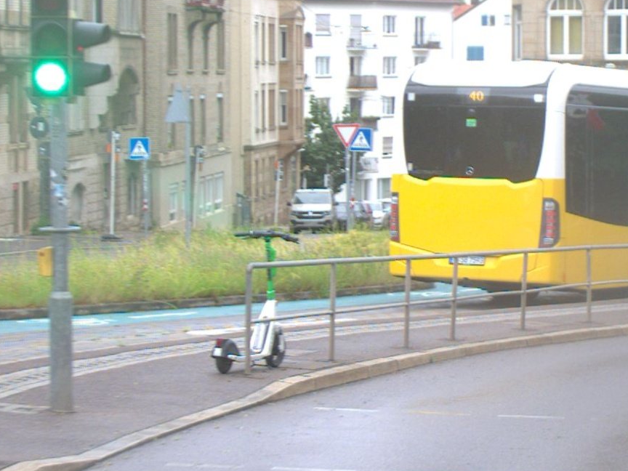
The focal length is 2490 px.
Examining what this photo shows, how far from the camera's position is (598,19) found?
2690 inches

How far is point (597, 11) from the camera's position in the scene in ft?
224

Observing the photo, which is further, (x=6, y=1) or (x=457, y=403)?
(x=6, y=1)

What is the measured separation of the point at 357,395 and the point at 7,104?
51737 mm

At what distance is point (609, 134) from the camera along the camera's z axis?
126 ft

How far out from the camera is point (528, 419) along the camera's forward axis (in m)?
17.9

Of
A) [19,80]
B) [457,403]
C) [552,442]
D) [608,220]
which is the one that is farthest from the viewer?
[19,80]

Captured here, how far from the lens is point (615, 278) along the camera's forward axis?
111 feet

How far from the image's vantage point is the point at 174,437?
16.2 m

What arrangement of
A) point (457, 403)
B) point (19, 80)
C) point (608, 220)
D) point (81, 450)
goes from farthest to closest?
1. point (19, 80)
2. point (608, 220)
3. point (457, 403)
4. point (81, 450)

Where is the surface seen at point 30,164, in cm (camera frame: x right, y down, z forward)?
(-822, -203, 7221)

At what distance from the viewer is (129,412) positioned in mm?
17135

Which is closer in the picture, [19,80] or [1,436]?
[1,436]

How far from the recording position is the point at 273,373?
20.1 m

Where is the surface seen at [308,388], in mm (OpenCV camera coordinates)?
(-40, 1188, 19457)

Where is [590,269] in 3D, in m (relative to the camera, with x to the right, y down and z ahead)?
(3.67, 0.44, 33.19)

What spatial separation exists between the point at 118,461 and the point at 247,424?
8.84 feet

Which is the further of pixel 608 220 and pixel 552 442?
pixel 608 220

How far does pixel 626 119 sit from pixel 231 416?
21.6 m

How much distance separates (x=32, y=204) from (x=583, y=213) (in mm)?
40909

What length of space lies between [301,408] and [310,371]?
2.29m

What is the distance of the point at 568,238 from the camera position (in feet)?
108

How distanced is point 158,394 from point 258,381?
1.54m
